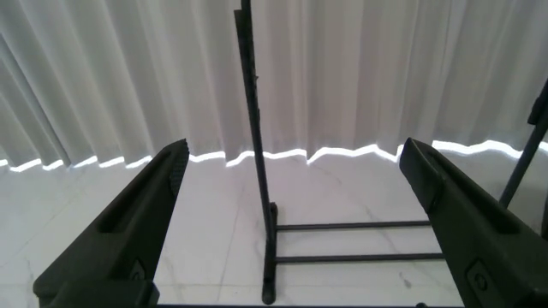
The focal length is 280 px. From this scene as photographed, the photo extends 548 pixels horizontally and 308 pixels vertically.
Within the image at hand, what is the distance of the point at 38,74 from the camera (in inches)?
50.94

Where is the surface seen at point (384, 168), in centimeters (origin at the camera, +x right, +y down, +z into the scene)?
(53.4, 6.6, 133.3)

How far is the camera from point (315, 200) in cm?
118.5

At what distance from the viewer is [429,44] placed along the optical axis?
1191 mm

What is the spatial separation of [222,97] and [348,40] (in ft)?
2.075

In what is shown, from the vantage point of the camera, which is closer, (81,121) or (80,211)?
(80,211)

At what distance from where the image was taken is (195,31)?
47.32 inches

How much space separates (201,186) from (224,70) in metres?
0.553

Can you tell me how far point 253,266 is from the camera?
92.1 cm

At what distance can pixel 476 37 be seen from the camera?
46.09 inches

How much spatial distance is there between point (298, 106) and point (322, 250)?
70.0cm

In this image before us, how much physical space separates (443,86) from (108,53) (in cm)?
153.2

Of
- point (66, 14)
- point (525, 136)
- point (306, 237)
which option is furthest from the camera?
point (525, 136)

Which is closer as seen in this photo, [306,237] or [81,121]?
[306,237]

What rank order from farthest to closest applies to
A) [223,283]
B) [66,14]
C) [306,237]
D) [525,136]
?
[525,136] → [66,14] → [306,237] → [223,283]

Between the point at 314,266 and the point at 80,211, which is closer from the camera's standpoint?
the point at 314,266

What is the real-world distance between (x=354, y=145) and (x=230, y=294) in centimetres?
96.3

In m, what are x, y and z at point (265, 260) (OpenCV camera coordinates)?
(-0.025, 0.341, 0.898)

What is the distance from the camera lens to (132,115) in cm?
141.0

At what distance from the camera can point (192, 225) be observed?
1105 mm

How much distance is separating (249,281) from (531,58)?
1482 mm

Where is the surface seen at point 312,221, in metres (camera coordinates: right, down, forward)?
(0.151, 0.257, 1.086)

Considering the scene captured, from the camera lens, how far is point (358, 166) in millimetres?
1362
